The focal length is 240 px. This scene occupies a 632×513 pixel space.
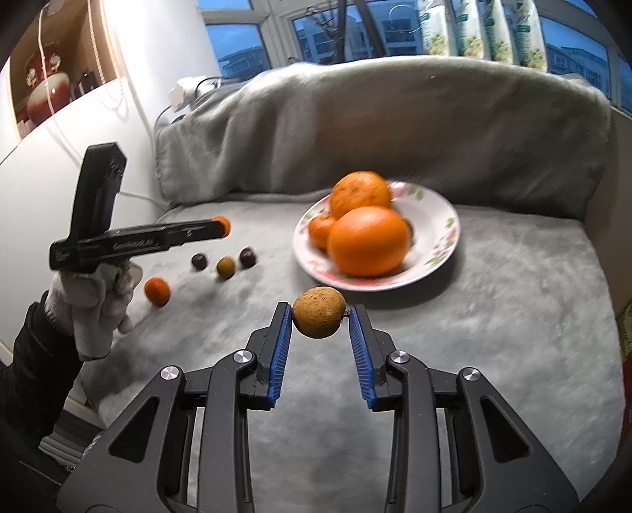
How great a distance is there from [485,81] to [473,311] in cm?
24.1

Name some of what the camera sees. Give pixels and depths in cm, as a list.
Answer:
- small brown round fruit (318, 313): 11.4 cm

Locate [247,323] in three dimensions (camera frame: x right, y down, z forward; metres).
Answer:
(-0.071, 0.075, 0.229)

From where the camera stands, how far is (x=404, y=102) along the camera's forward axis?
0.230 meters

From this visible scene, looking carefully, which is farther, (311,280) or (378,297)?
(311,280)

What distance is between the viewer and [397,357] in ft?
0.239

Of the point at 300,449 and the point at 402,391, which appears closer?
the point at 402,391

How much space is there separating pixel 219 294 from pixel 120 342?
0.579 ft

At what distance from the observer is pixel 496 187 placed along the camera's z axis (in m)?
0.244

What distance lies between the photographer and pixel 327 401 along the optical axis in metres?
0.153

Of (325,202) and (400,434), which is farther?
(325,202)

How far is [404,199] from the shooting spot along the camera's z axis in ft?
0.945

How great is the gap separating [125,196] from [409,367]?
24.03 inches

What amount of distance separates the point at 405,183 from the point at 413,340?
0.201 m

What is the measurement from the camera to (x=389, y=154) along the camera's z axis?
286 millimetres

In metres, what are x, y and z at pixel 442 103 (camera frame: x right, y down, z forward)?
(0.140, -0.163, 0.211)

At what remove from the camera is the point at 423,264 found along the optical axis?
0.203 meters

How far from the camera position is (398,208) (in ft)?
0.947
